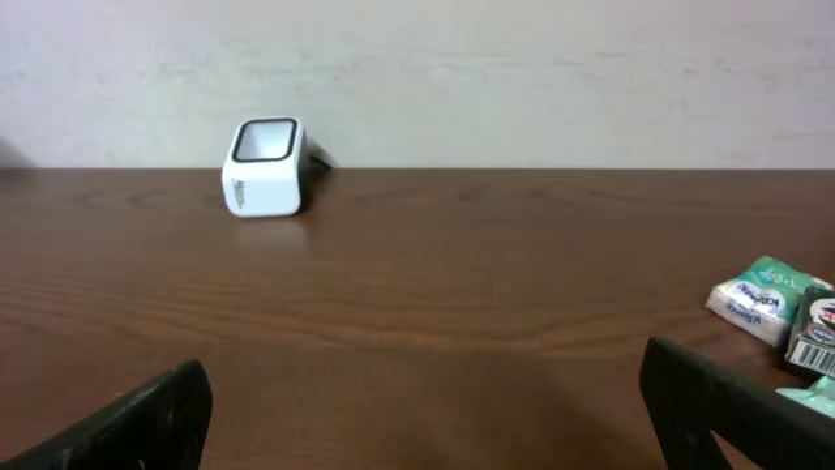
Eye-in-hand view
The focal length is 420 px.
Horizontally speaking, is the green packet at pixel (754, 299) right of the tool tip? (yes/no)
Yes

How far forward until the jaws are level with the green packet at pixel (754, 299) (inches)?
7.7 inches

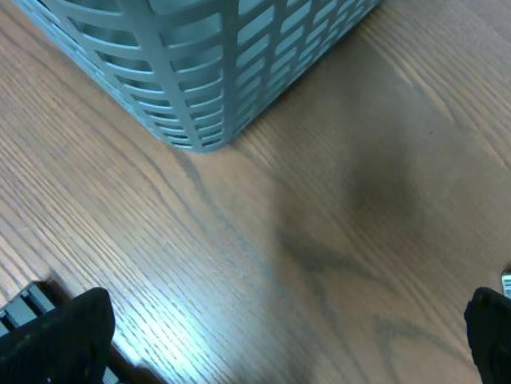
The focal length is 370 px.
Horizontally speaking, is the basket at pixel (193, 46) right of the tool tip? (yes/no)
No

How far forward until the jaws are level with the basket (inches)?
3.9 inches

